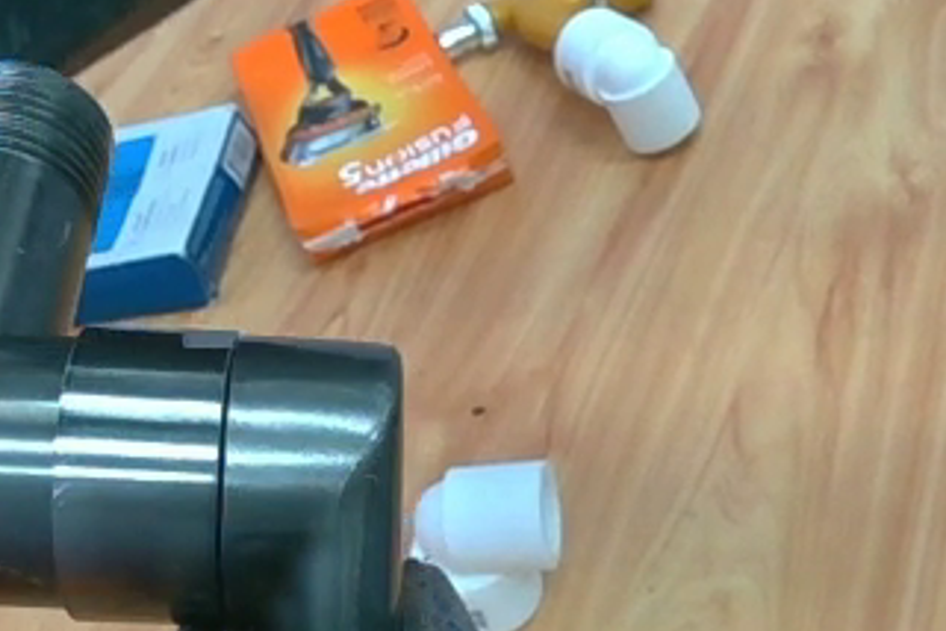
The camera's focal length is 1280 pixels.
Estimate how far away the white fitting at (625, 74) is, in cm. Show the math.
Actual span ≈ 7.2 cm
Opposite edges: (571, 18), (685, 137)
Apparent span = √((685 − 571)² + (137 − 18)²) = 165 px
Distance from the camera = focal length × actual span / apparent span = 1280 × 7.2 / 165 = 55.9 cm
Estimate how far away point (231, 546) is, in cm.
10.7
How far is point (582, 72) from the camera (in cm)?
54.8
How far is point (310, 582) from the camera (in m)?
0.11
